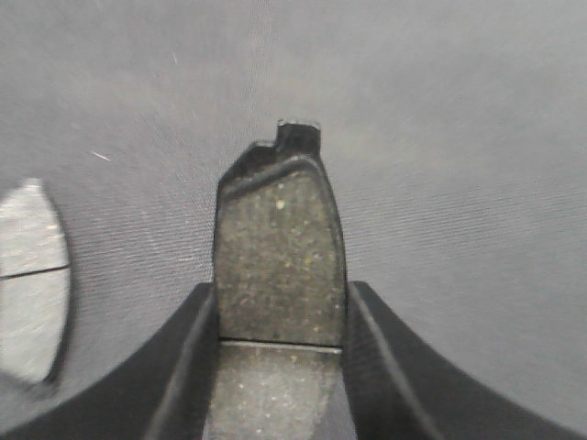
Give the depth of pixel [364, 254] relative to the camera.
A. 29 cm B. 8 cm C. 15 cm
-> A.
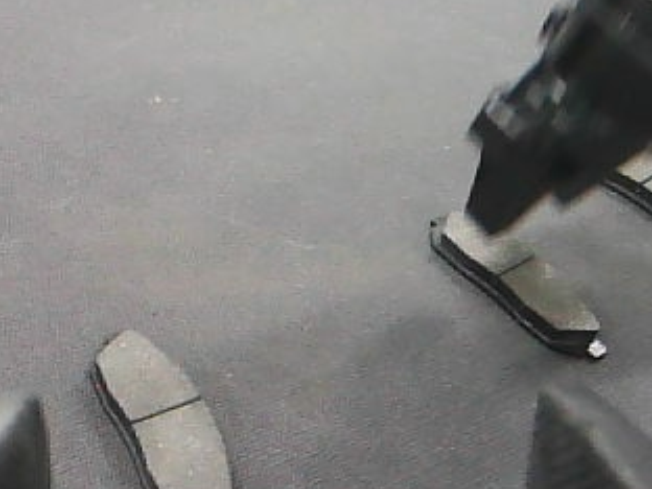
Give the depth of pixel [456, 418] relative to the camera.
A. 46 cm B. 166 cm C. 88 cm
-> A.
